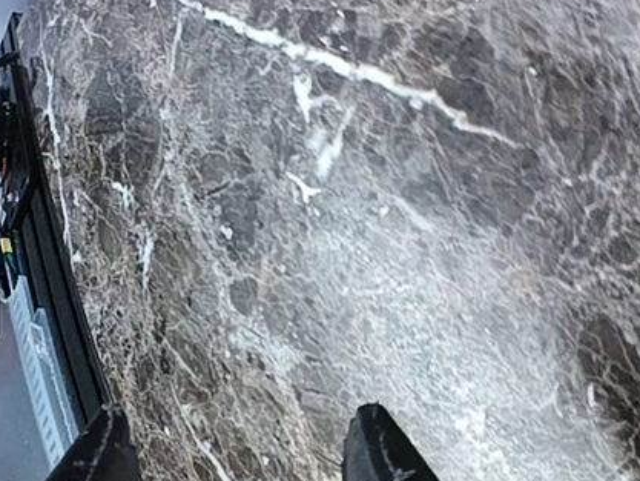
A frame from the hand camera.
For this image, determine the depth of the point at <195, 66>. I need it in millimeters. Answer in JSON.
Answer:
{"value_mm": 245}
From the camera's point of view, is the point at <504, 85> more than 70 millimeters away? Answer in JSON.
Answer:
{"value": true}
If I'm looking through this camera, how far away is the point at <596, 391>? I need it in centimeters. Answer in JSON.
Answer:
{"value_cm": 11.9}
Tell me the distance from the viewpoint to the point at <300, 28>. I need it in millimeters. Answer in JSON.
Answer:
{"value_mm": 199}
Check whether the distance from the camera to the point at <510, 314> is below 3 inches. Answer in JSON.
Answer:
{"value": false}
